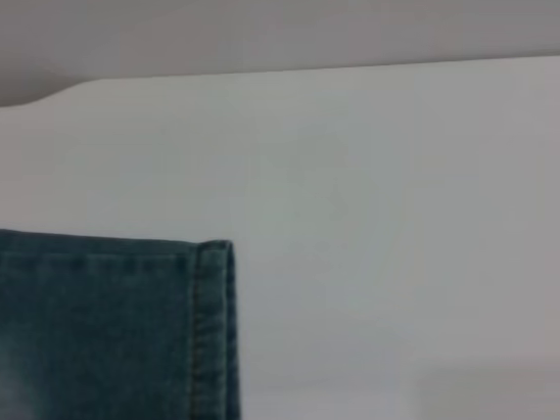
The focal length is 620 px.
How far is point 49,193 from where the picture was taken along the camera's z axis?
37.7 centimetres

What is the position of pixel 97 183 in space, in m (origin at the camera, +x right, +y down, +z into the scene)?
(-0.111, -0.016, 0.381)

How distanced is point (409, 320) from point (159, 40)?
0.811 ft

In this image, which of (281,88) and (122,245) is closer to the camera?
(122,245)

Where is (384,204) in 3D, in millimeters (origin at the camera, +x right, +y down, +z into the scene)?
(62, -3, 364)

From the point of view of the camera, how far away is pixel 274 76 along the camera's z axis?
0.44 m

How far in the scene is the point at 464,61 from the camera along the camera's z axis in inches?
17.51

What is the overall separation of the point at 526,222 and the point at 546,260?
0.03 metres

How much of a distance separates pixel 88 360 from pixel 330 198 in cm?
16.0

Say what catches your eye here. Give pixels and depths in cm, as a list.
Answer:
- hems (213, 338): 30.8 cm

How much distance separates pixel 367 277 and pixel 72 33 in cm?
25.0

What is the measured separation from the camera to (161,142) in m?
0.40

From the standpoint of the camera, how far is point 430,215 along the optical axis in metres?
0.36

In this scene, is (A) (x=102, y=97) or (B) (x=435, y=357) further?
(A) (x=102, y=97)

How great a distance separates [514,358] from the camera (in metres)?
0.30

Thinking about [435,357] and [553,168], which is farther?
[553,168]

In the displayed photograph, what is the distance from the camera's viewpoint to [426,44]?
0.43m

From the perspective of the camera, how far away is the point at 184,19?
40.5 centimetres
